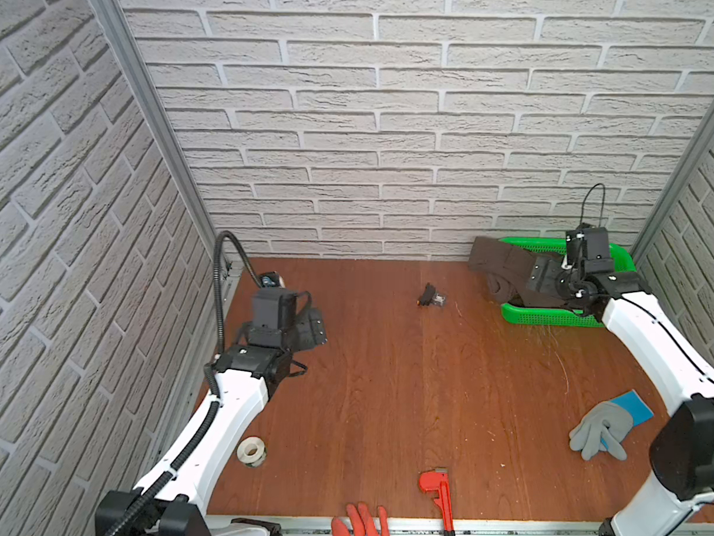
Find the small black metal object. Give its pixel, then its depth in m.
(429, 297), 1.147 m
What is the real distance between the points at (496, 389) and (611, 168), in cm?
61.5
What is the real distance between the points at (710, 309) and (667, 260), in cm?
21.1
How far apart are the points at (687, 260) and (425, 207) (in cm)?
66.1
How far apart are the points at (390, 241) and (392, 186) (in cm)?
18.5
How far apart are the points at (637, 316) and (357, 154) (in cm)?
72.6
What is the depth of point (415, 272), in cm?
124.1
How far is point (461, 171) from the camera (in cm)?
106.1
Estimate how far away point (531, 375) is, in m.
1.026
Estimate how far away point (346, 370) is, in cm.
102.2
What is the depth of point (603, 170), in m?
1.056
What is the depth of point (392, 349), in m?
1.066
